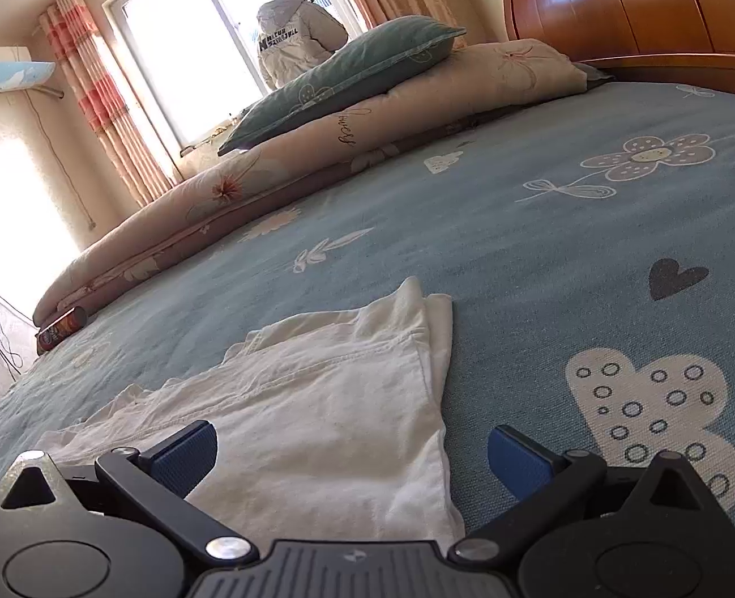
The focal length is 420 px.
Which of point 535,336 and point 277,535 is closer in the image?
point 277,535

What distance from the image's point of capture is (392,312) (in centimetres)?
27.9

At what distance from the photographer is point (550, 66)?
802 mm

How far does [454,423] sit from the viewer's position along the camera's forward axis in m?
0.191

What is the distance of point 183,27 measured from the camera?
7.195 ft

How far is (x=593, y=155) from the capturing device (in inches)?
16.48

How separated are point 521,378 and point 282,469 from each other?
126mm

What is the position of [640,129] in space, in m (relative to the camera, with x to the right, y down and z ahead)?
(0.357, -0.227, 0.435)

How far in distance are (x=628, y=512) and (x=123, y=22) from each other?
132.26 inches

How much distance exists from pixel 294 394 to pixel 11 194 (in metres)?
2.569

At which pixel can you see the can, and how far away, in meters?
(59, 331), 1.025 meters

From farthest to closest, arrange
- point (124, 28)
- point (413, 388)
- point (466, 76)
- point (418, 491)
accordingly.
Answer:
1. point (124, 28)
2. point (466, 76)
3. point (413, 388)
4. point (418, 491)

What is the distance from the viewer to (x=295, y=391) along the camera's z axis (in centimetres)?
24.9

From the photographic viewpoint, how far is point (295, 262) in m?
0.542

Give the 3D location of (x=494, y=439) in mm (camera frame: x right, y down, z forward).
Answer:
(40, 43, 122)

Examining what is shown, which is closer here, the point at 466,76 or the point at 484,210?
the point at 484,210

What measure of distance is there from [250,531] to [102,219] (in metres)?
2.936

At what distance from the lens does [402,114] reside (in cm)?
88.6
